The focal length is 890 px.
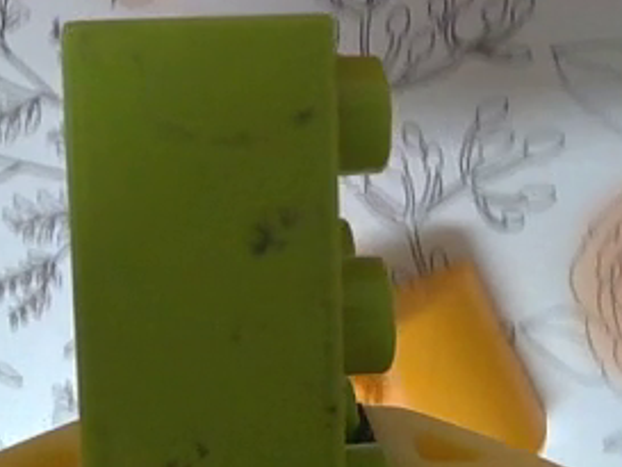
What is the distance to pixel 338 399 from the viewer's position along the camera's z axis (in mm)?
65

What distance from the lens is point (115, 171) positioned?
2.35 inches

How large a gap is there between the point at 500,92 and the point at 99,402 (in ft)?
0.33

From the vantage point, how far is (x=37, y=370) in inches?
6.75

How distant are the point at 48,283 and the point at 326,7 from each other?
7.3 centimetres

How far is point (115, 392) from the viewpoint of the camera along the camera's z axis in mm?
62

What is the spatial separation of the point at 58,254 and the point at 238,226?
0.362ft

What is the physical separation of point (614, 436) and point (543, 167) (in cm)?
4.8

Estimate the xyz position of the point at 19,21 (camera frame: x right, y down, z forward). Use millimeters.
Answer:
(-52, -38, 152)

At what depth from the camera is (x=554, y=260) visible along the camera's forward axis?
15.2 centimetres

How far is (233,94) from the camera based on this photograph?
0.197 ft

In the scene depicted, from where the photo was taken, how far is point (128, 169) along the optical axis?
0.06 m

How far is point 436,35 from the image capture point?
14.4cm

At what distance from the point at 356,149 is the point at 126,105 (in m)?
0.02

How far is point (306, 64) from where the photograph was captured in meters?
0.06

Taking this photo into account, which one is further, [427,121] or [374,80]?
[427,121]

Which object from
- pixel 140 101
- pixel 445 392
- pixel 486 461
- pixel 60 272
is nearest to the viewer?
pixel 140 101

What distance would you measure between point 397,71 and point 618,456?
0.07 m

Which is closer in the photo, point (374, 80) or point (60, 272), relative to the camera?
point (374, 80)

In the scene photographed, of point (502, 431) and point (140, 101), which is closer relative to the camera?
point (140, 101)

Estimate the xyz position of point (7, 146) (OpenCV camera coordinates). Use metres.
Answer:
(-0.056, -0.016, 0.159)

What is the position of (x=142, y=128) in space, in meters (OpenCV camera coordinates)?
(-0.011, -0.007, 0.059)

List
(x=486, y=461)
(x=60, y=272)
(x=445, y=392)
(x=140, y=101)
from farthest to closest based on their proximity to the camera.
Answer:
(x=60, y=272) > (x=445, y=392) > (x=486, y=461) > (x=140, y=101)
